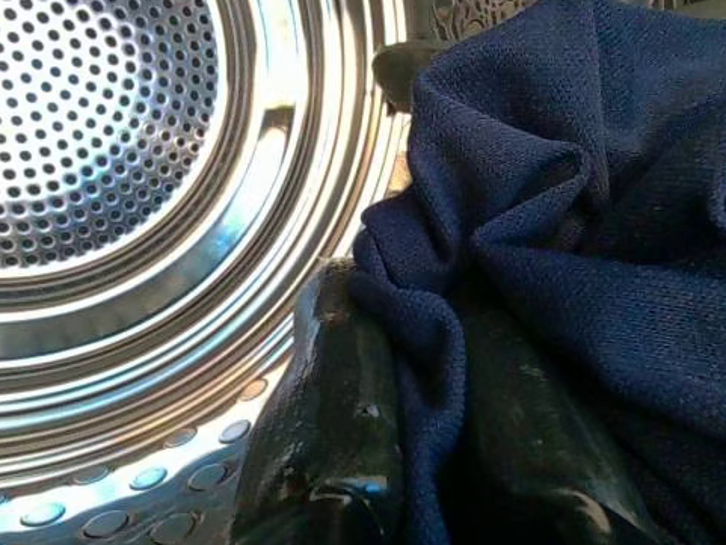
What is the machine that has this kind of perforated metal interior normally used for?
Washing or drying laundry

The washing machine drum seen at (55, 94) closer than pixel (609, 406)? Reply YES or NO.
NO

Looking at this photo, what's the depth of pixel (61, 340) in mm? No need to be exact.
456 millimeters

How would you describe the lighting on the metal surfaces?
The metal is brightly lit, with strong shiny reflections.

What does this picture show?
A dark gripper holds a piece of navy blue fabric inside a shiny metal drum with a perforated back.

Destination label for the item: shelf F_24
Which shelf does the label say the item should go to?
The item should go to shelf F_24.

